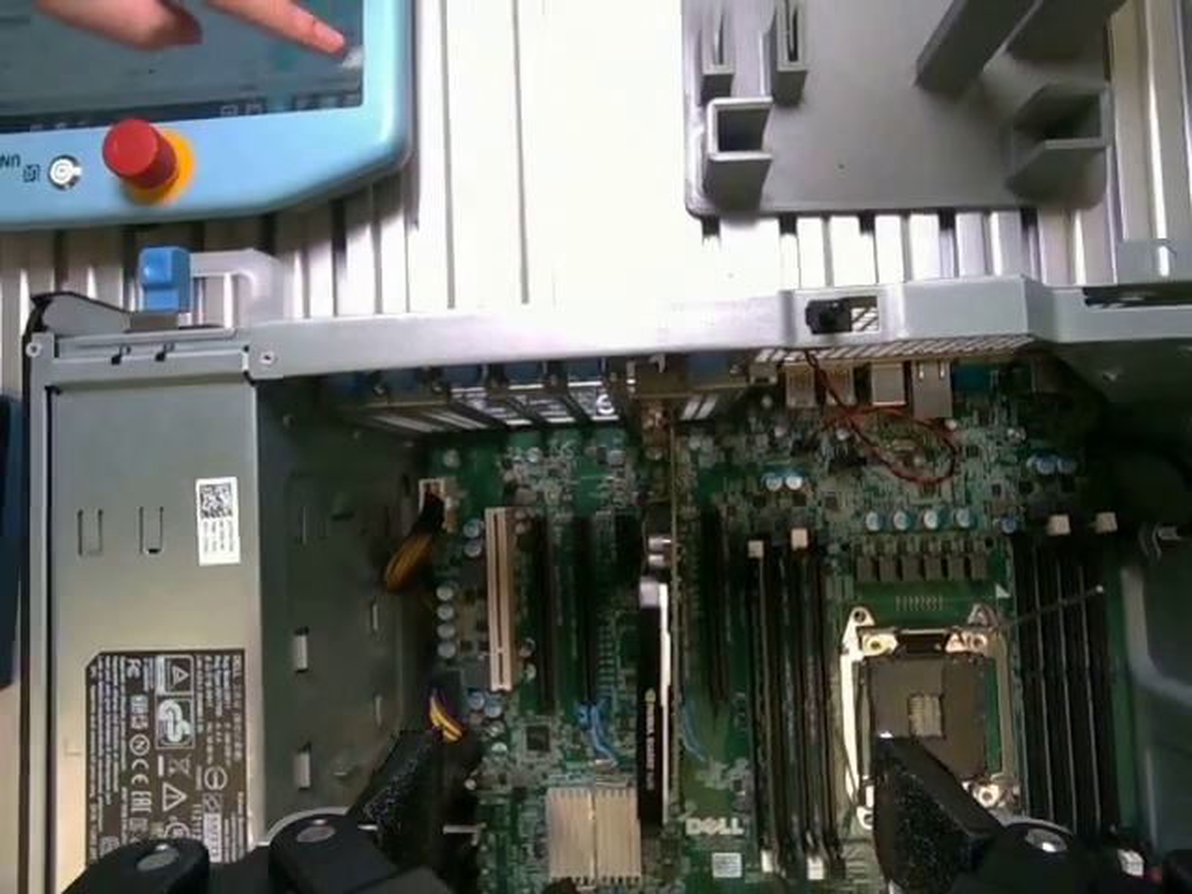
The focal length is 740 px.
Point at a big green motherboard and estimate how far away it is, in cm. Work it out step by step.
Location: (690, 613)
Edge pixels: (438, 658), (1116, 609)
Size in the image = √((1116 − 438)² + (658 − 609)²) = 680 px
Actual size ≈ 31.8 cm
Depth = focal length × actual size / size in the image = 740 × 31.8 / 680 = 34.6 cm
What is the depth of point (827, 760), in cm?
34.0
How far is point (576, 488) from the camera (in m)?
0.359
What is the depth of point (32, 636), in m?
0.219
